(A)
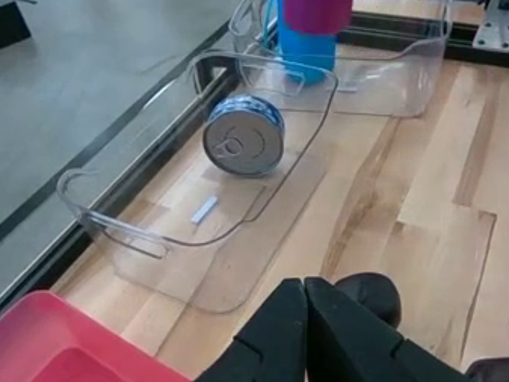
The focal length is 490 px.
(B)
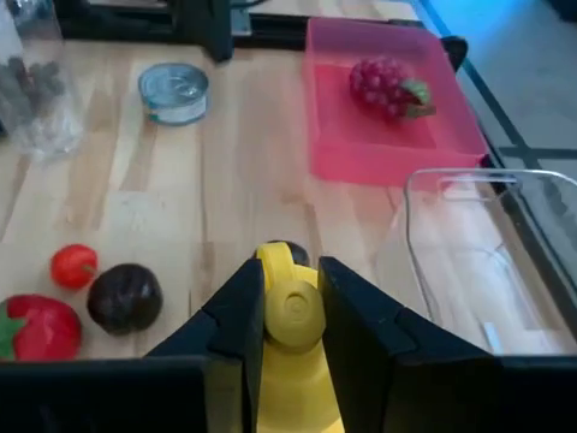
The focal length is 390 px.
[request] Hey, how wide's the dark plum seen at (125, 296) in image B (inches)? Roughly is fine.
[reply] 2 in
